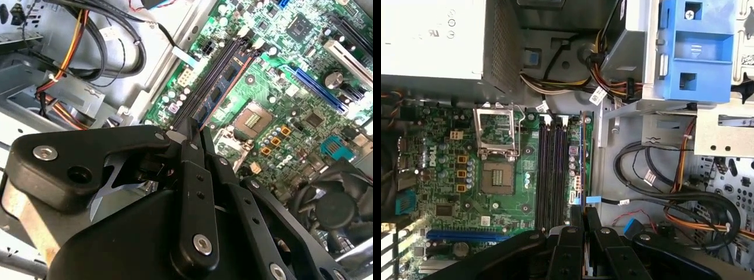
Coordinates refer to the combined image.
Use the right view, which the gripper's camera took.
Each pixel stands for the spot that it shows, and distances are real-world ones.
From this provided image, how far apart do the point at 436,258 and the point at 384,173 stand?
0.452 feet

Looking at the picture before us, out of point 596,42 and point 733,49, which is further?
point 596,42

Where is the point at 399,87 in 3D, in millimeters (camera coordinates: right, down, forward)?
(-147, -48, 199)

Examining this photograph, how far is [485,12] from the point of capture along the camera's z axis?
149 mm

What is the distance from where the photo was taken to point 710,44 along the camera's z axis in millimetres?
148

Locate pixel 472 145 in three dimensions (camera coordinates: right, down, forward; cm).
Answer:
(-12.2, 0.4, 29.4)

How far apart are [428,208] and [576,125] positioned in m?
0.220

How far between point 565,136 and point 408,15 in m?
0.190

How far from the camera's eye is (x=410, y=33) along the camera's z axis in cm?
14.7

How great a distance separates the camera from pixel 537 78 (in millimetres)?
301

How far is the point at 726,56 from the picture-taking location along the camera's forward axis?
14.5 cm

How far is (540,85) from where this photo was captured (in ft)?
0.941

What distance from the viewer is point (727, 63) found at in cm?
14.2

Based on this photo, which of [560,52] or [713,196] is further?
[560,52]

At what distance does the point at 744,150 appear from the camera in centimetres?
15.5

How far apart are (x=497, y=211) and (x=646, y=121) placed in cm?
21.6
